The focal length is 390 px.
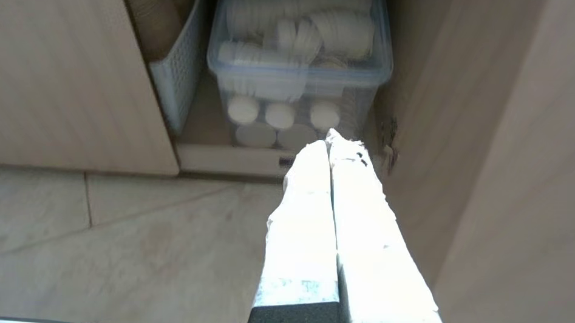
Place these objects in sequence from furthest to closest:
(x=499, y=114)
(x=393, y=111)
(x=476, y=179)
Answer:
(x=393, y=111)
(x=476, y=179)
(x=499, y=114)

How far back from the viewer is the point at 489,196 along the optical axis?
1.243ft

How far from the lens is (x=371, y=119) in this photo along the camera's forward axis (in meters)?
0.823

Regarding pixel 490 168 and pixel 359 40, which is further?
pixel 359 40

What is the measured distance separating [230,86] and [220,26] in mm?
111

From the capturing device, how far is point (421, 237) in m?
0.552

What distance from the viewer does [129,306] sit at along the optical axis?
2.318 ft

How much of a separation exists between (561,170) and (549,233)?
5.3cm

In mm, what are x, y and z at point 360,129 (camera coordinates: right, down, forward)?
(143, -61, 765)

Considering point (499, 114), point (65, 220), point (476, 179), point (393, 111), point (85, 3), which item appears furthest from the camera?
point (65, 220)

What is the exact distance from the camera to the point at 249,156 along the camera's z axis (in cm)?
79.1

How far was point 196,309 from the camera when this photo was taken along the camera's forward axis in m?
0.706

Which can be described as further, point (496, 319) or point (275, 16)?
point (275, 16)

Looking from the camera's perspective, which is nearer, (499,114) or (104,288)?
(499,114)

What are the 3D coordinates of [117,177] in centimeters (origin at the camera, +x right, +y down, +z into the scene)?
(-37.3, 3.5, 86.7)

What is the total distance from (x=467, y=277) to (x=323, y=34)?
48.3 cm

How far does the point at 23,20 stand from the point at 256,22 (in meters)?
0.370

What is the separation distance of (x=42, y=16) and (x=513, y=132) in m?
0.565

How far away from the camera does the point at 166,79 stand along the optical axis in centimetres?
69.6

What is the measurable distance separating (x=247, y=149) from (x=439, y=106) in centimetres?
39.9

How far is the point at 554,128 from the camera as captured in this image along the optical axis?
11.41 inches

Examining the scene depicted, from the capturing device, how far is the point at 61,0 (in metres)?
0.492

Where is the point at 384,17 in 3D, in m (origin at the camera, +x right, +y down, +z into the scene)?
(0.178, -0.264, 0.718)
